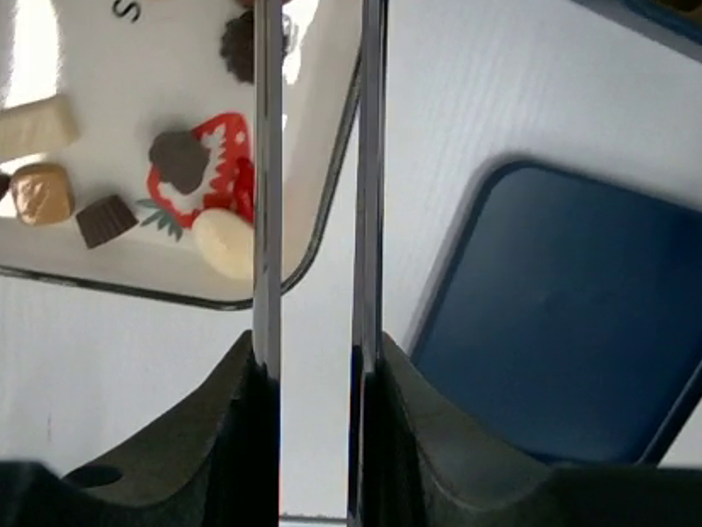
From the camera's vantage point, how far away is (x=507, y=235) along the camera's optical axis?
0.352 m

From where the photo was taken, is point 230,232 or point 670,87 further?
point 670,87

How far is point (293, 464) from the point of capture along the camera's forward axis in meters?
0.397

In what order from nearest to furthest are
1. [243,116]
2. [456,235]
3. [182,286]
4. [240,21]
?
[240,21] → [243,116] → [182,286] → [456,235]

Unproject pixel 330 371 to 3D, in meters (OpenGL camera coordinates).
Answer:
(-0.012, -0.060, -0.372)

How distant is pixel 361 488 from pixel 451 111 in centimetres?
23.4

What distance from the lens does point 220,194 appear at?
1.032 feet

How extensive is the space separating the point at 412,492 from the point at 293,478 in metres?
0.345

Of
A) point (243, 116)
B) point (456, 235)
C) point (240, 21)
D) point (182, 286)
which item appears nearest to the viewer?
point (240, 21)

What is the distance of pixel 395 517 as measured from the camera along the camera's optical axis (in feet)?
0.288

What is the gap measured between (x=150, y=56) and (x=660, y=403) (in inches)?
14.10

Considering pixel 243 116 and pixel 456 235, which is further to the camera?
pixel 456 235

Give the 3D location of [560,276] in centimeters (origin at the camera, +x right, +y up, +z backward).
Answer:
(11.4, -0.7, -36.9)

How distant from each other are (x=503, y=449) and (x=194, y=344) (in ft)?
0.940

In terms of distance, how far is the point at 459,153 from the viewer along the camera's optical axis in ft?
1.083

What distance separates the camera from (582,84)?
0.325 meters

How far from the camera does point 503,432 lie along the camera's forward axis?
16.18 inches

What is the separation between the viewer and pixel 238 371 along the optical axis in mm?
116

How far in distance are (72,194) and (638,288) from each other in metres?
0.303

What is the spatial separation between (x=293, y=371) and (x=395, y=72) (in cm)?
16.8

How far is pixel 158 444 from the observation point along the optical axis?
0.274ft

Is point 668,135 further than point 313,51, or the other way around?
point 668,135

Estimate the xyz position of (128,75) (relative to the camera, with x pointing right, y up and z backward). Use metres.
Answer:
(-0.097, 0.082, -0.287)
